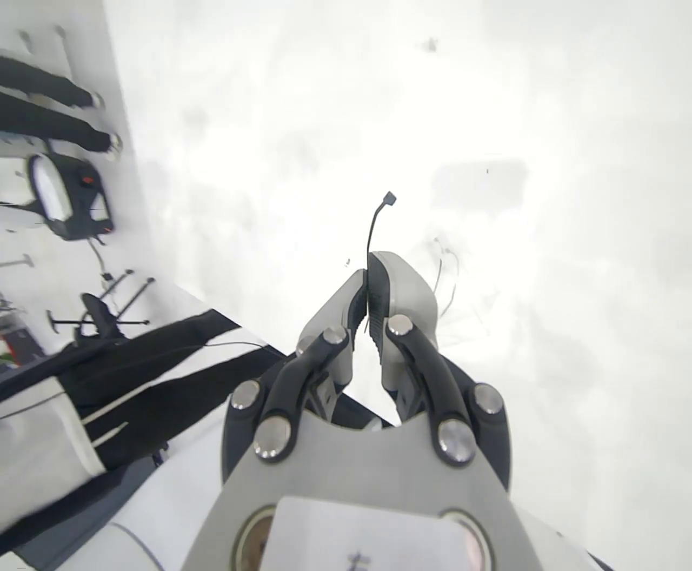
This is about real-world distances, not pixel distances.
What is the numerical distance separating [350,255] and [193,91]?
0.313 m

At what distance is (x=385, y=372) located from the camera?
0.296 ft

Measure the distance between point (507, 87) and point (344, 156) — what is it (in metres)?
0.146

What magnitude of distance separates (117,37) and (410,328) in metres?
0.619

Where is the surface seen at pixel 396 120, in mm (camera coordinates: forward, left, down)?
(215, -26, -131)

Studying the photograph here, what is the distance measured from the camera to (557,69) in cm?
15.8

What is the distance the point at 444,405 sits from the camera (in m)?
0.064

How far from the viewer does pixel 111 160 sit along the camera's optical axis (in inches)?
76.47

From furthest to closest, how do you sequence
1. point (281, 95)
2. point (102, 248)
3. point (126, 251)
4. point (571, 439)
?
1. point (102, 248)
2. point (126, 251)
3. point (281, 95)
4. point (571, 439)

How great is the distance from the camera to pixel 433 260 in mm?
235

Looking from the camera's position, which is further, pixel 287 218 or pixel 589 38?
pixel 287 218

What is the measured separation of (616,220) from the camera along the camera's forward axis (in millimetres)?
166

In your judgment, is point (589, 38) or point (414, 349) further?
point (589, 38)

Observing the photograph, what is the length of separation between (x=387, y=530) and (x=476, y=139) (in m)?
0.225

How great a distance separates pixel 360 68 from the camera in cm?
21.6

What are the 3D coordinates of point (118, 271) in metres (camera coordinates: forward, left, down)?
(2.523, 2.596, 0.041)

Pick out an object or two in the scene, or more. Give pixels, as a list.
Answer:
- black zip tie (389,198)

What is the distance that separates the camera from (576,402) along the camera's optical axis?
210 mm
